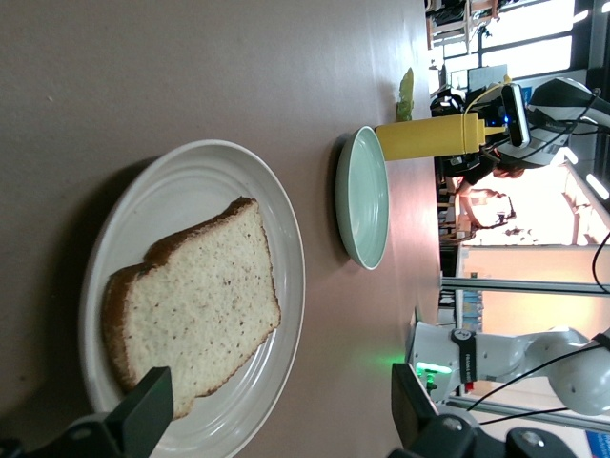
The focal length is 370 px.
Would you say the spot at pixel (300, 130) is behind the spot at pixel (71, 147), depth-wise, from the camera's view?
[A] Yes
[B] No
A
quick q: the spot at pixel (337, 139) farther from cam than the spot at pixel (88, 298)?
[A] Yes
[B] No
A
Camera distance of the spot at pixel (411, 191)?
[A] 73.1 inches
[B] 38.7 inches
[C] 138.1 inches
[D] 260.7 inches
B
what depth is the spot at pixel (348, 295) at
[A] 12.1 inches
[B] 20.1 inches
B
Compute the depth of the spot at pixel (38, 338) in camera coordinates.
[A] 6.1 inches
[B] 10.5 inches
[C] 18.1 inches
A
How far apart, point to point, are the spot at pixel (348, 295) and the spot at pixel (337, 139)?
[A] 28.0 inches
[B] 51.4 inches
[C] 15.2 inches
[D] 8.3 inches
D
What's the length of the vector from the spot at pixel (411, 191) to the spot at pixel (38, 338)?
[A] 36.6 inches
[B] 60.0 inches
A
